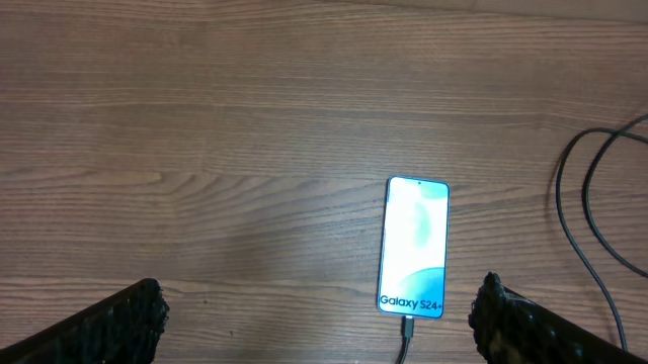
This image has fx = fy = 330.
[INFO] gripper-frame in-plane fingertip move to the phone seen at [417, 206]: Right by 4 inches / down by 5 inches
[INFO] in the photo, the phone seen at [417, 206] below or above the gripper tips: Above
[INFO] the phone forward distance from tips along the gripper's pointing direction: 11 inches
